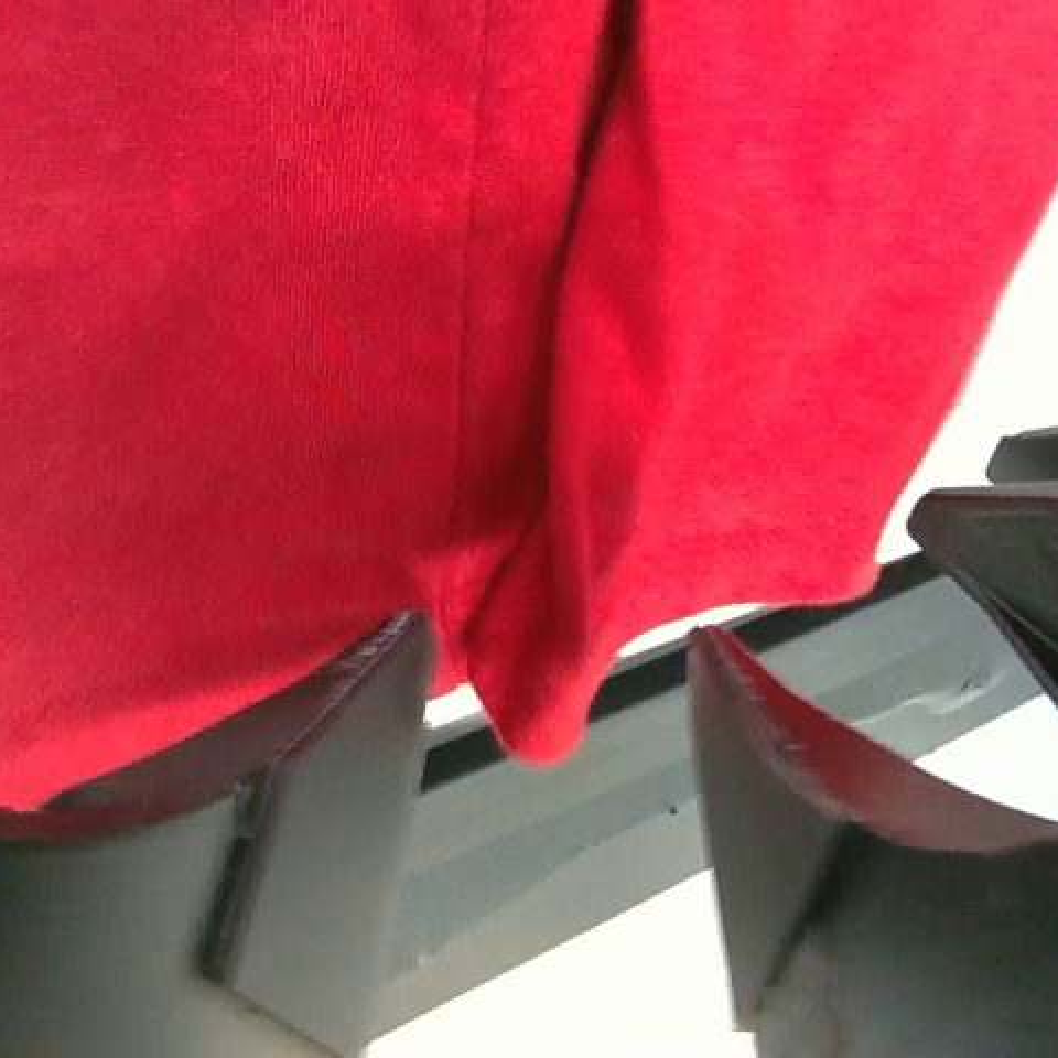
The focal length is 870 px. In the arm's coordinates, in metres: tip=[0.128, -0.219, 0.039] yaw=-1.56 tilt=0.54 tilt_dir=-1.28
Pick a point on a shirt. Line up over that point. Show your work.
Shirt: at (219, 331)
Going straight down, the gripper lands at: (507, 568)
Gap right in the image ≈ -0.036 m
Gap up in the image ≈ 0.057 m
Image right, in the arm's axes = (cos(yaw), sin(yaw)) = (cos(-1.56), sin(-1.56)) = (0.011, -1.000)
Image up, in the arm's axes = (-sin(yaw), cos(yaw)) = (1.000, 0.011)
Move = gap right · image right + gap up · image up = -0.036 · (0.011, -1.000) + 0.057 · (1.000, 0.011) = (0.057, 0.037) m
New position = tip + move = (0.128, -0.219) + (0.057, 0.037) = (0.185, -0.182) m
Length of the move = √(0.057² + 0.037²) = 0.068 m
Lined up to begin with (within 0.02 m)? 0.068 ≥ 0.02, so no
